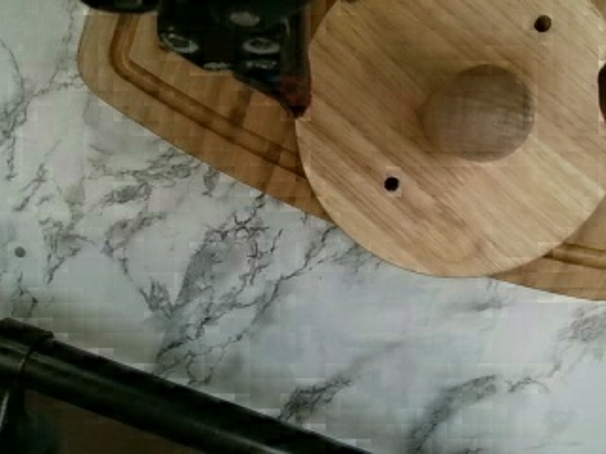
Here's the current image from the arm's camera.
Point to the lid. x=461, y=133
